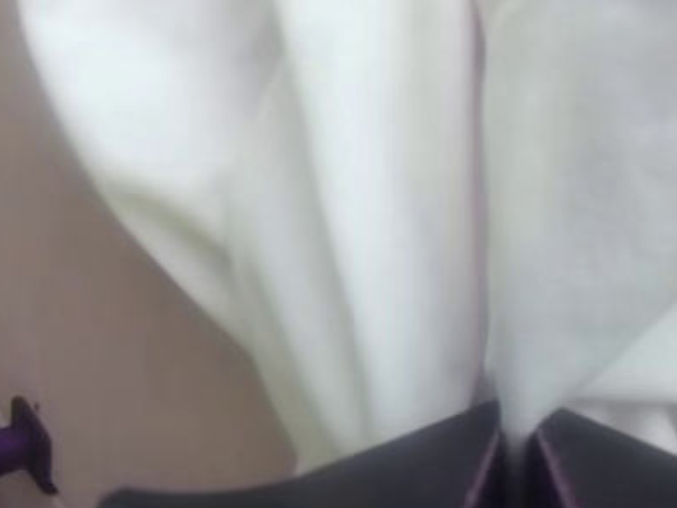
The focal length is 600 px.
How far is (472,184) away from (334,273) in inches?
1.45

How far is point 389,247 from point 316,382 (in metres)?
0.038

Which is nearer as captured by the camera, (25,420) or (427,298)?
(427,298)

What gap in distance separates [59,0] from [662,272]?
233 millimetres

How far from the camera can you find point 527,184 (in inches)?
4.39

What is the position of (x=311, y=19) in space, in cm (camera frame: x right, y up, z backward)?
(-1.0, 5.9, -14.6)

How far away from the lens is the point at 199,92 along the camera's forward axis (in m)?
0.196

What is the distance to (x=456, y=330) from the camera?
0.403 ft

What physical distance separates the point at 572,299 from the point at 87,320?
0.839 ft

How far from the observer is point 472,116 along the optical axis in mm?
125

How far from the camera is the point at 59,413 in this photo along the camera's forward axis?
1.046 feet

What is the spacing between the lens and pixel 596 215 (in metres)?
0.106

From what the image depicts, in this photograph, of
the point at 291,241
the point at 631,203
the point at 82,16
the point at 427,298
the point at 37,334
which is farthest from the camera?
the point at 37,334

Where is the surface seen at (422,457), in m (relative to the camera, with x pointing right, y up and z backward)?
(0.010, -0.026, -0.072)

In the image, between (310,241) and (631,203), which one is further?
(310,241)

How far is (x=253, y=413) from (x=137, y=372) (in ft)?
0.242

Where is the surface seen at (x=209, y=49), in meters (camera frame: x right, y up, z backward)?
(-0.050, 0.072, -0.203)

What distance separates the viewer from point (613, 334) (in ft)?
0.346

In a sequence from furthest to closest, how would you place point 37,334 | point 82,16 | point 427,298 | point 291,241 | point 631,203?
point 37,334, point 82,16, point 291,241, point 427,298, point 631,203

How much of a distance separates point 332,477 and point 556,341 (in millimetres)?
59

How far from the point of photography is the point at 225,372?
23.5 cm

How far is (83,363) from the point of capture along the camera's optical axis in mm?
295

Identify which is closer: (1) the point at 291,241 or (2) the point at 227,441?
(1) the point at 291,241
